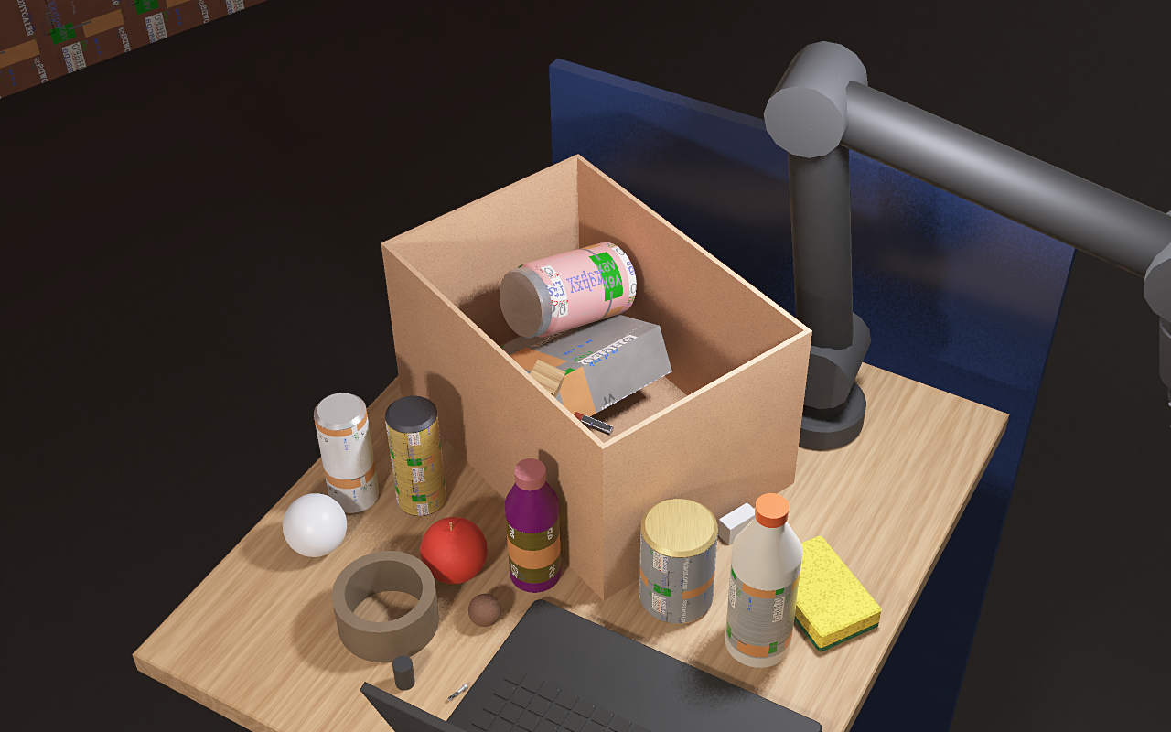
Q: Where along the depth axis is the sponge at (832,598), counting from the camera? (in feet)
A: The sponge at (832,598) has a depth from the camera of 4.9 feet.
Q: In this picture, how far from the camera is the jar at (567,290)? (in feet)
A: The range from the camera to the jar at (567,290) is 5.3 feet.
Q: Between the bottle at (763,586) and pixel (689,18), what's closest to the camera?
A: Comparing how far the bottle at (763,586) and pixel (689,18) are from the camera, the nearer is the bottle at (763,586).
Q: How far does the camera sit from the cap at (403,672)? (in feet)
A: The camera is separated from the cap at (403,672) by 4.7 feet.
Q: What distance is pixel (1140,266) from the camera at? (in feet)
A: Pixel (1140,266) is at a depth of 4.5 feet.
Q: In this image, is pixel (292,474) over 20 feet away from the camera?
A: No.
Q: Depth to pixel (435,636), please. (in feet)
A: In camera coordinates, pixel (435,636) has a depth of 4.9 feet.
